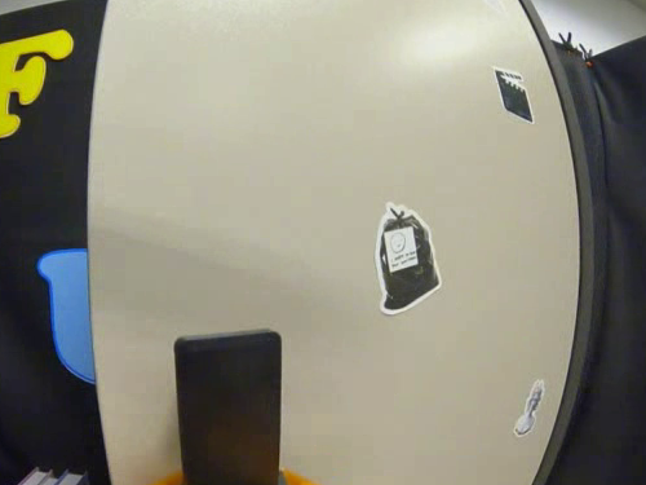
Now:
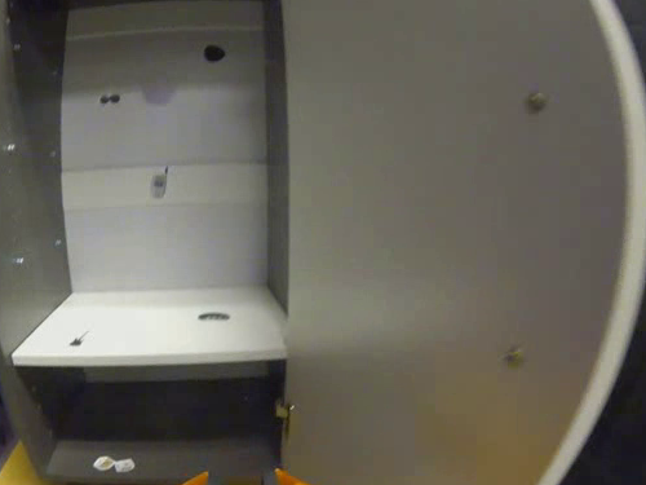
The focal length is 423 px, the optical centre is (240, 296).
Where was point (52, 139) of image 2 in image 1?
hidden
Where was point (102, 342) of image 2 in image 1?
out of view
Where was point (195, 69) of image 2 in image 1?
hidden
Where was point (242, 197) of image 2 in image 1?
hidden
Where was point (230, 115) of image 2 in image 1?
hidden
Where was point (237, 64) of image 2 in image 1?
hidden
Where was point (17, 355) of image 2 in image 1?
out of view
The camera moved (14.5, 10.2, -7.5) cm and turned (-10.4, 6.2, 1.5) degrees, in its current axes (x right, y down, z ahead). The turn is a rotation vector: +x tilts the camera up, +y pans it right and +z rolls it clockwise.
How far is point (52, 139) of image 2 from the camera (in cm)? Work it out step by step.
In image 1: hidden, so can't triangulate
Depth by eye ~ 57.6 cm
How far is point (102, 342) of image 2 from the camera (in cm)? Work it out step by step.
In image 1: out of view, so can't triangulate
Depth by eye ~ 48.6 cm
